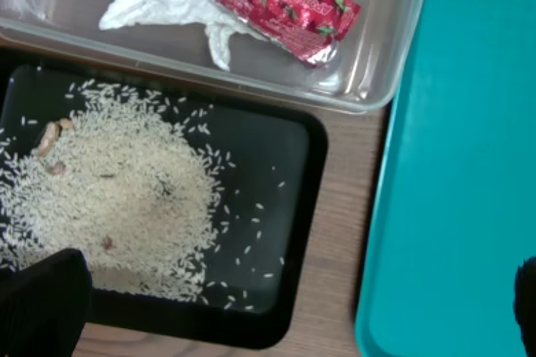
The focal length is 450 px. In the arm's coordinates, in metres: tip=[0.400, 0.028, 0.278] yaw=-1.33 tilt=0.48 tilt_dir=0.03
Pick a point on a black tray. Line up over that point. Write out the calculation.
Black tray: at (274, 136)
Where the gripper would land: (268, 161)
Gap right in the picture ≈ 0.004 m
Gap up in the picture ≈ 0.021 m
Picture right, in the arm's axes = (cos(yaw), sin(yaw)) = (cos(-1.33), sin(-1.33)) = (0.238, -0.971)
Picture up, in the arm's axes = (-sin(yaw), cos(yaw)) = (0.971, 0.238)
Move = gap right * picture right + gap up * picture up = 0.004 * (0.238, -0.971) + 0.021 * (0.971, 0.238) = (0.021, 0.001) m
Target = tip + move = (0.400, 0.028) + (0.021, 0.001) = (0.421, 0.029) m
Distance to move = sqrt(0.021^2 + 0.001^2) = 0.021 m
Lined up to begin with (within 0.02 m)? 0.021 >= 0.02, so no
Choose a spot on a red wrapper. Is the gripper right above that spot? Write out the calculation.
Red wrapper: at (305, 17)
Where the gripper would land: (268, 161)
Gap right in the picture ≈ 0.026 m
Gap up in the picture ≈ 0.113 m
Picture right, in the arm's axes = (cos(yaw), sin(yaw)) = (cos(-1.33), sin(-1.33)) = (0.238, -0.971)
Picture up, in the arm's axes = (-sin(yaw), cos(yaw)) = (0.971, 0.238)
Move = gap right * picture right + gap up * picture up = 0.026 * (0.238, -0.971) + 0.113 * (0.971, 0.238) = (0.116, 0.002) m
Target = tip + move = (0.400, 0.028) + (0.116, 0.002) = (0.516, 0.030) m
Distance to move = sqrt(0.116^2 + 0.002^2) = 0.116 m
Lined up (within 0.02 m)? 0.116 >= 0.02, so no
